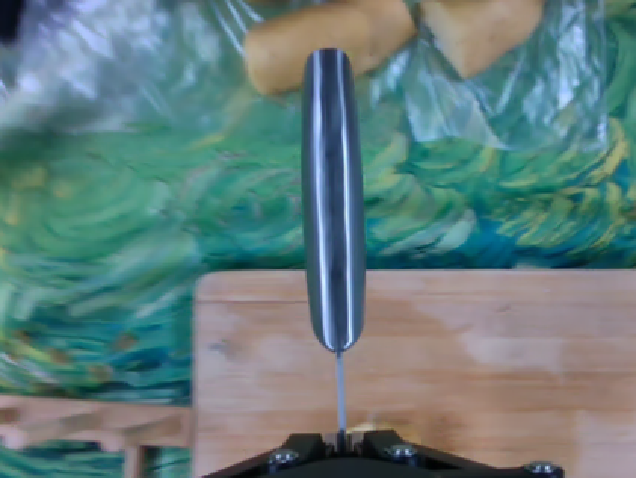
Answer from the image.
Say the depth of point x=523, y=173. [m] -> Close to 0.407 metres.
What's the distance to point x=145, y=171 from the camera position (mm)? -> That's 415 millimetres.
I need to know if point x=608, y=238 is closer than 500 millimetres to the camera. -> yes
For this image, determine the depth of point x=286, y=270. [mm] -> Somewhere near 398 millimetres.
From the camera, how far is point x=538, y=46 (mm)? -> Around 418 millimetres.
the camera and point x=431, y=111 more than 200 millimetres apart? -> yes
